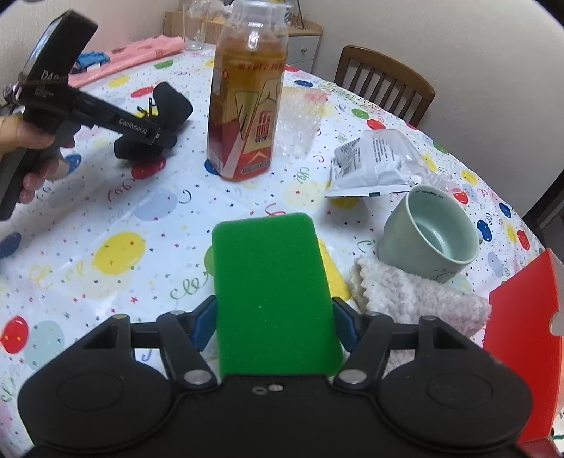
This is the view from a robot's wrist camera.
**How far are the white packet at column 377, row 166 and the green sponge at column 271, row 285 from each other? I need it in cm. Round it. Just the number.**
16

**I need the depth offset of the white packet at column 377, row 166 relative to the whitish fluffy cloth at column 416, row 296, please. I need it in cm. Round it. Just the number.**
6

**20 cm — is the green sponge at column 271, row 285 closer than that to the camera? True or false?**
true

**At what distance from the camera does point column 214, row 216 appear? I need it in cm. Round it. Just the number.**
25

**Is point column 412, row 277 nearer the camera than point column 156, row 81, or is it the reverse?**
point column 412, row 277

